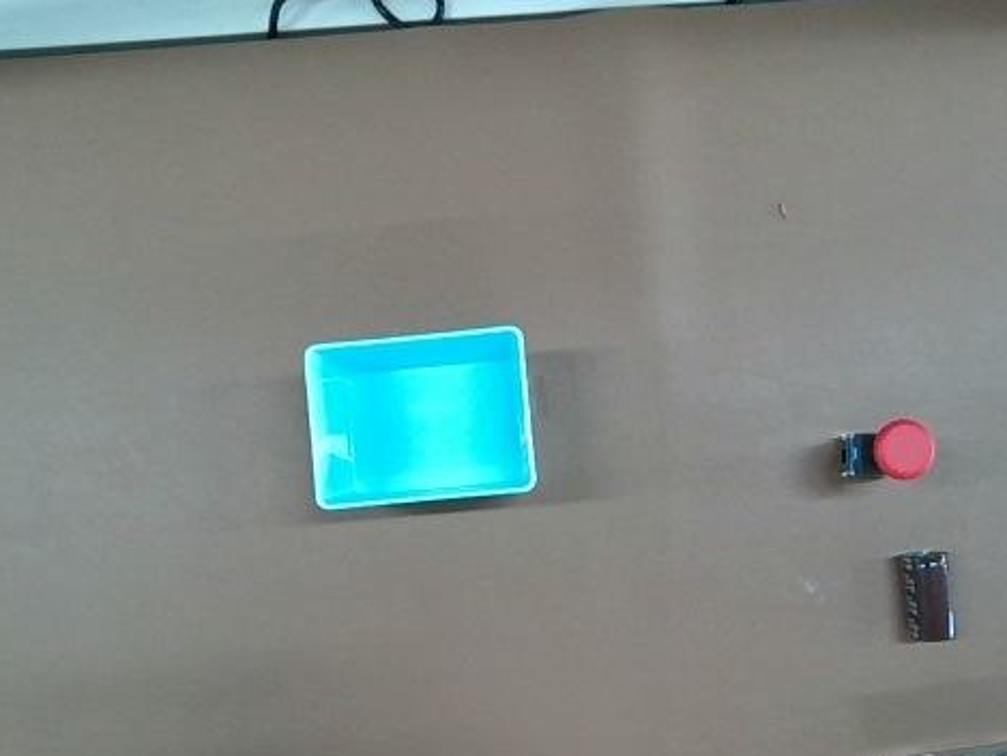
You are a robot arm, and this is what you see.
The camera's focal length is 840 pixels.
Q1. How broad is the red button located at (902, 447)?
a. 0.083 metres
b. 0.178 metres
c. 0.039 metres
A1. c

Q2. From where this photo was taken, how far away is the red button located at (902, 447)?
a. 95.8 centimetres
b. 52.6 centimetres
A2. b

